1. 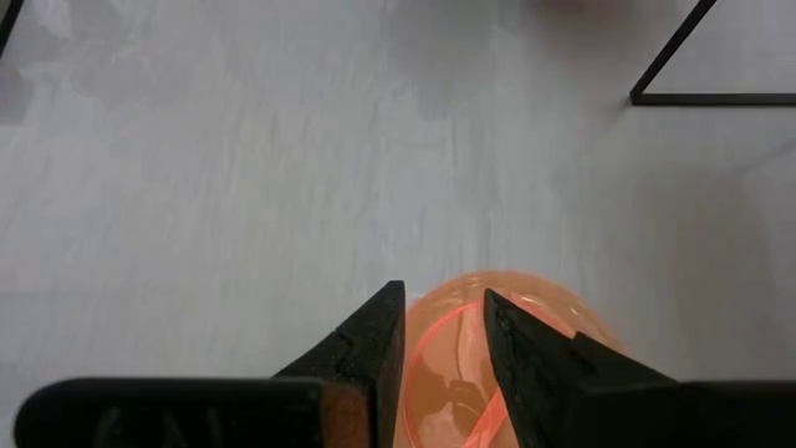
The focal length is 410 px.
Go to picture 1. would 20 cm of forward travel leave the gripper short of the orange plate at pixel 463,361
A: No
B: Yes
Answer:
A
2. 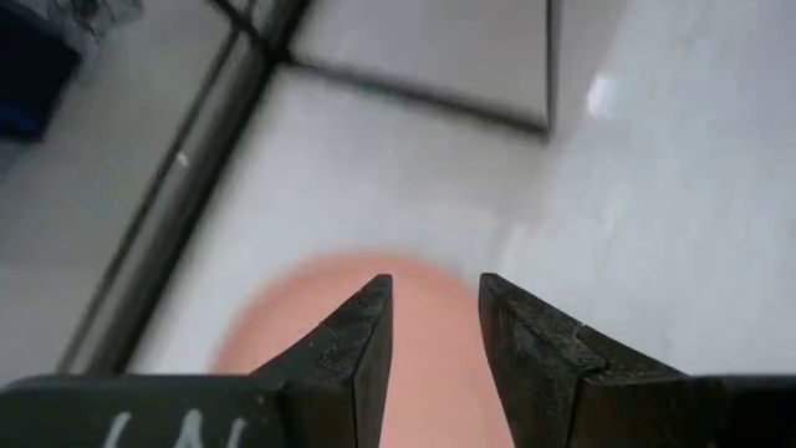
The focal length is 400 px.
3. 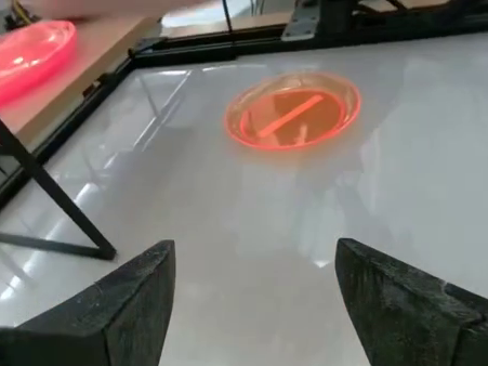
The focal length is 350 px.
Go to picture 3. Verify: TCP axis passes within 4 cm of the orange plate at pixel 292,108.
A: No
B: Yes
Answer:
A
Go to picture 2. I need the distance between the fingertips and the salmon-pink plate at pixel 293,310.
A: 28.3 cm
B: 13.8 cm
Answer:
B
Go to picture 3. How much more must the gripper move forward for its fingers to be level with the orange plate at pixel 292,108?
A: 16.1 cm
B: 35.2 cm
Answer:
B
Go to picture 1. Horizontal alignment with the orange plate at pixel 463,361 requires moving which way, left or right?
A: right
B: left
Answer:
A
